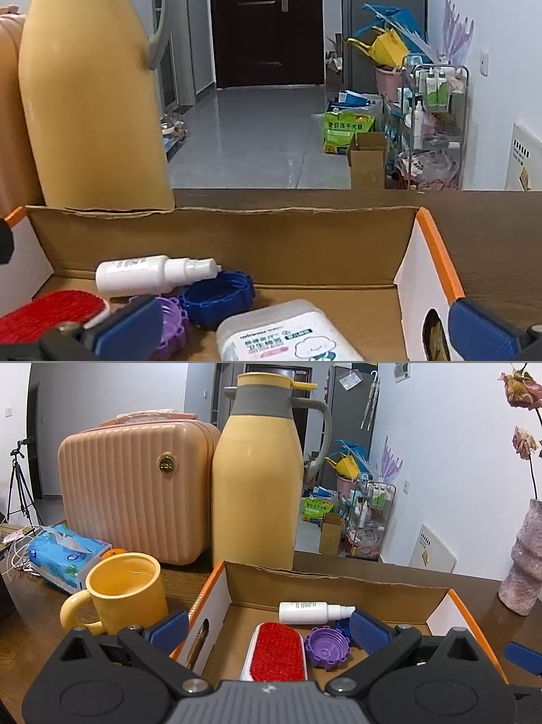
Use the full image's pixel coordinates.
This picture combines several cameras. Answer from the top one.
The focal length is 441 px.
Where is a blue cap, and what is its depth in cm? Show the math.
Position in the image: (218, 296)
Endpoints: (187, 314), (253, 282)
Size in the image = √((253 - 187)² + (314 - 282)²) = 73 px
Real size ≈ 5.1 cm
Distance = focal length × real size / size in the image = 441 × 5.1 / 73 = 30.8 cm
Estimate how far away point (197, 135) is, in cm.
328.6
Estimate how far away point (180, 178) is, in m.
2.562
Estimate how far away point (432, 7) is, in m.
2.396
